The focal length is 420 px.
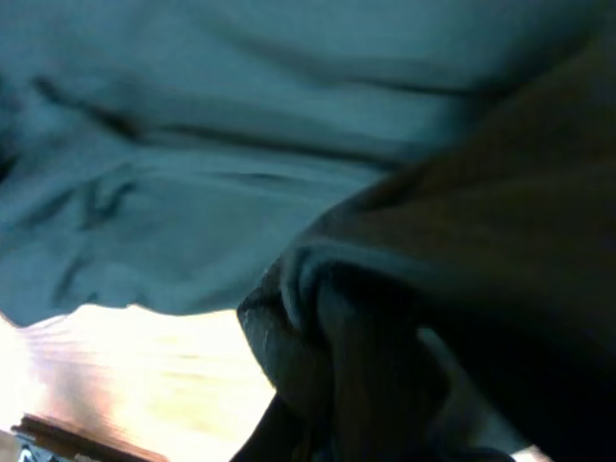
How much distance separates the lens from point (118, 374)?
0.42 meters

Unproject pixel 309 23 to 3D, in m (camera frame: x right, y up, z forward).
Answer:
(0.001, 0.095, 0.191)

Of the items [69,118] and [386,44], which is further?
[69,118]

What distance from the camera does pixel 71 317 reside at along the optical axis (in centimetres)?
40.8

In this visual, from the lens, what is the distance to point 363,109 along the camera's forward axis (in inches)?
7.73

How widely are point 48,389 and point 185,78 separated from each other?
451 mm

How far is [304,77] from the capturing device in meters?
0.20

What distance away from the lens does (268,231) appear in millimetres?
245

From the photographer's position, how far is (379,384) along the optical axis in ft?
0.22

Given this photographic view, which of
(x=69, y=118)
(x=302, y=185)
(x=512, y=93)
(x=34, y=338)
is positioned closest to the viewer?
(x=512, y=93)

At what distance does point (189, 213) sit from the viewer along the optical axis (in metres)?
0.26

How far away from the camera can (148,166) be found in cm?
24.5

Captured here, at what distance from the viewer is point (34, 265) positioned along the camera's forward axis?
303mm

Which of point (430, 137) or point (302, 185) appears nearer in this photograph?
point (430, 137)

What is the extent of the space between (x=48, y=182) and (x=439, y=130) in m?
0.21

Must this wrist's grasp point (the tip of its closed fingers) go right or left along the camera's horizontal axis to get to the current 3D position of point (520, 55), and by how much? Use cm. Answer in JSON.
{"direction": "right", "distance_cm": 7.8}

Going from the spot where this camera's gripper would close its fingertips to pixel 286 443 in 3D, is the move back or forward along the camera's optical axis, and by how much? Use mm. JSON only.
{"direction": "back", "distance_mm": 37}

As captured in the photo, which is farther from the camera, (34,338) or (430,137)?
(34,338)

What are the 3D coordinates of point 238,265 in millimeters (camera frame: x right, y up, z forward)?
(-43, -21, 261)

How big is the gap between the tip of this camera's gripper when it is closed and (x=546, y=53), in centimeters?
14.8

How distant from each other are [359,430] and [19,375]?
1.954 ft

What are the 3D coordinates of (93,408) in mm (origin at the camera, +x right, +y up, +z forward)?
(-239, -199, 481)

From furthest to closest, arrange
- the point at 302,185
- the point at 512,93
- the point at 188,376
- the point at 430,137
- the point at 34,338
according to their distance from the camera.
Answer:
1. the point at 34,338
2. the point at 188,376
3. the point at 302,185
4. the point at 430,137
5. the point at 512,93

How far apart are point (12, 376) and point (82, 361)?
6.57 inches

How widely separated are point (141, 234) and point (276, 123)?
0.392ft

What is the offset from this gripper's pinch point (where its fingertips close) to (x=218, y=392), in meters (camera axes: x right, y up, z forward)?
(-0.083, -0.104, 0.269)
